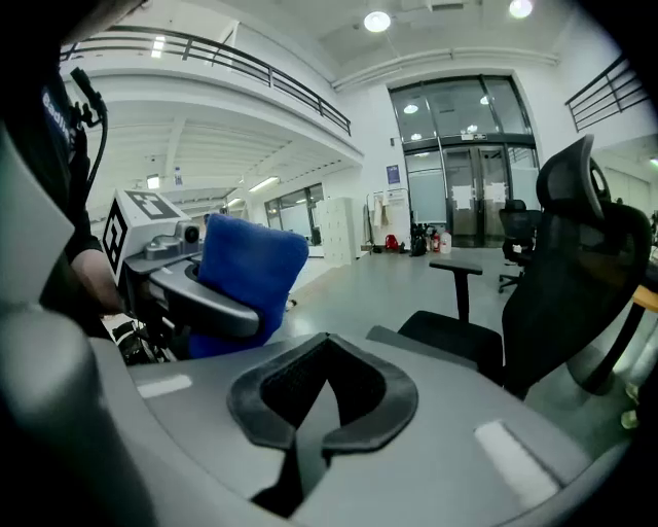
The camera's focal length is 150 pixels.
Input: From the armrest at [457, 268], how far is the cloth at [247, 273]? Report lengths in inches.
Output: 30.2
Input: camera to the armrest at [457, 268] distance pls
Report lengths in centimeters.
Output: 56.3
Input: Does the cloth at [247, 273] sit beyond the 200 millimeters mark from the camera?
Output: no
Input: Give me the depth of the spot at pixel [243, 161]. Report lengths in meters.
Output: 2.682
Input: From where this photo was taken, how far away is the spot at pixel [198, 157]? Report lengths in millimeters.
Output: 1952
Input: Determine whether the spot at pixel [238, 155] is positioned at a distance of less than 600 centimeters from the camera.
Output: yes
